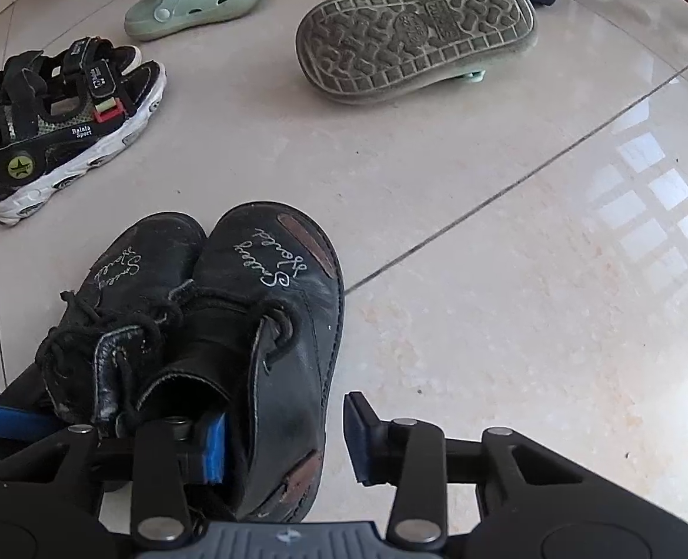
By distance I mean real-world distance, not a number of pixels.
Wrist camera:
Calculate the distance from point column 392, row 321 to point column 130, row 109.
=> 25.9 cm
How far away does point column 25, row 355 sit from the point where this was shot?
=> 25.0 cm
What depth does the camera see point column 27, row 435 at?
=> 14.6 cm
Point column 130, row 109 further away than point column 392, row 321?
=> Yes
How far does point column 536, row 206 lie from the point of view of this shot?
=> 24.5 cm
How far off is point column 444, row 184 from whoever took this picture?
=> 26.0 cm
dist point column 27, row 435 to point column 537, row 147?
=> 32.9 cm
